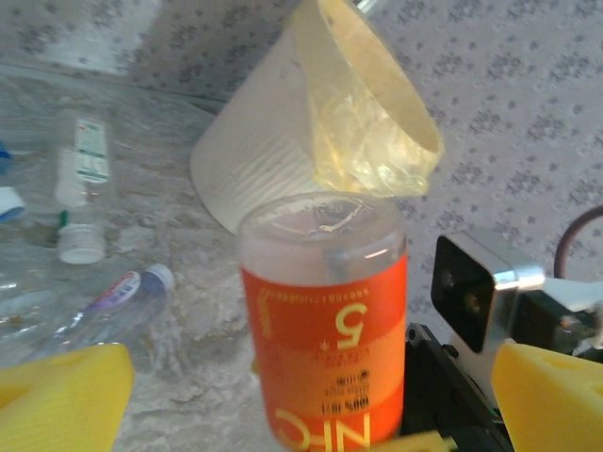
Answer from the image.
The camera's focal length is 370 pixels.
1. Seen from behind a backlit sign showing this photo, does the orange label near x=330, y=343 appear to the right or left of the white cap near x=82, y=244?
left
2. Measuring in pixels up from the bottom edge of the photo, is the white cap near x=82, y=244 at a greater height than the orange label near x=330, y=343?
yes
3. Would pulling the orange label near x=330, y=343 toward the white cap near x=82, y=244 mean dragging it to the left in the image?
yes
